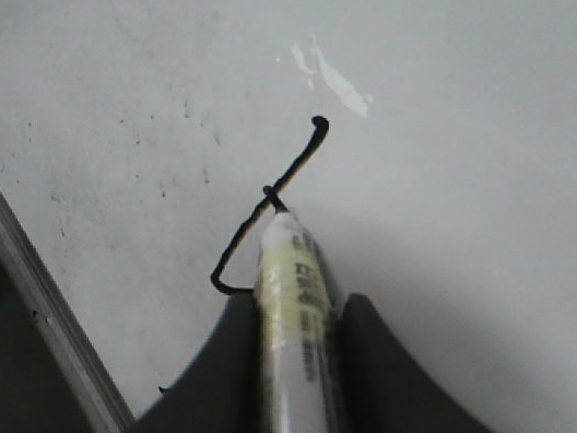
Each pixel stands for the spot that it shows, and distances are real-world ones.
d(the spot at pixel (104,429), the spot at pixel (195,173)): 11.1 centimeters
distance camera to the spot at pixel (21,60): 26.7 centimeters
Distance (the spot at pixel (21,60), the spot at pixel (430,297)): 23.0 centimeters
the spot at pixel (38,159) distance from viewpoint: 25.9 centimeters
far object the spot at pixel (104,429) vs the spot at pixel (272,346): the spot at pixel (104,429)
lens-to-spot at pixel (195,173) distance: 20.0 centimeters
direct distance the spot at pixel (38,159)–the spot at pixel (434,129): 19.4 centimeters
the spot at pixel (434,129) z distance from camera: 14.7 centimeters
